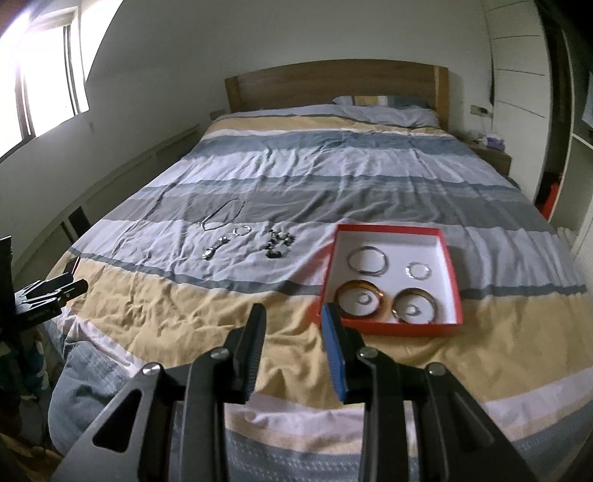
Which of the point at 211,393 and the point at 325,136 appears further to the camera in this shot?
the point at 325,136

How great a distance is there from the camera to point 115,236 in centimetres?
58.8

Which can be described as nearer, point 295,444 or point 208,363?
point 208,363

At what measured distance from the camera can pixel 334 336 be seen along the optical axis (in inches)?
3.46

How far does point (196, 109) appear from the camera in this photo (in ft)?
6.058

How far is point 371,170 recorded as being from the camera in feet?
2.295

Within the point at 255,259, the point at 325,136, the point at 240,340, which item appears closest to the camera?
the point at 240,340

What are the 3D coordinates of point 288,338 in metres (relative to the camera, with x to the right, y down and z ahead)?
(-0.010, 0.132, 0.295)

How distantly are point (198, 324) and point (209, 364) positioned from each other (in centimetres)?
29.6

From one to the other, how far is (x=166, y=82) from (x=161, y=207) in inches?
61.95

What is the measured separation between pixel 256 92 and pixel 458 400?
2.082m

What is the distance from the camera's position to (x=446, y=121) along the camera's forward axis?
1.347 m

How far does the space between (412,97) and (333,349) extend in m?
1.908

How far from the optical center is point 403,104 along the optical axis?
4.355ft

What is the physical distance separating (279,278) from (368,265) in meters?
0.155

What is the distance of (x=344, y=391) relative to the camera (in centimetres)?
5.9

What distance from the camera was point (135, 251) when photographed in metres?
0.507

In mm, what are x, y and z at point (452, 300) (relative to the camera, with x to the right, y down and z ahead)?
(234, 86, 280)

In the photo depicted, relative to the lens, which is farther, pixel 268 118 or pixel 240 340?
pixel 268 118

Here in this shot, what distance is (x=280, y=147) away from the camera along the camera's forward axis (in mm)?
1034

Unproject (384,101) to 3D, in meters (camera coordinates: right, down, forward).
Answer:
(0.645, -1.032, 1.382)

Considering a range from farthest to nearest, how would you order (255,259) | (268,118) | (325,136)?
(268,118) > (325,136) > (255,259)

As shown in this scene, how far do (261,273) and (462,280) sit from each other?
35.4 centimetres
